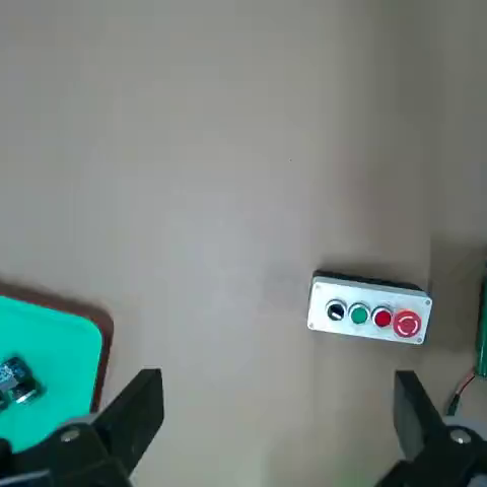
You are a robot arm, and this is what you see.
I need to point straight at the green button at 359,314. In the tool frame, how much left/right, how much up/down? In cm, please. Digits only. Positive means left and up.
(-8, -9)
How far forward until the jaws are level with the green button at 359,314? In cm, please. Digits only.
39
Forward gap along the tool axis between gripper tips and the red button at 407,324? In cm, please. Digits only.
38
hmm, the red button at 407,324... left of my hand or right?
right
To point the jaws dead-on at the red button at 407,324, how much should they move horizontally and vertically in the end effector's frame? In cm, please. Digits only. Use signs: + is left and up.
(-15, -10)
